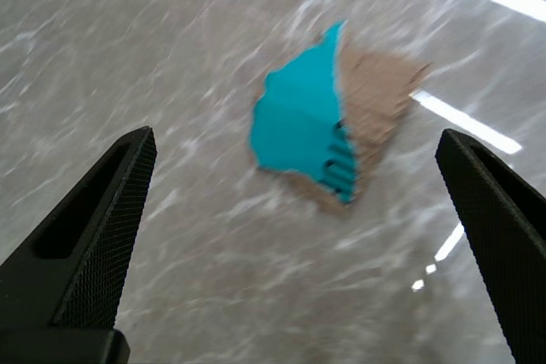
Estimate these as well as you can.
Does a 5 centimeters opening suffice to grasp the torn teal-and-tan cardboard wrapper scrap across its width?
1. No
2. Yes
1
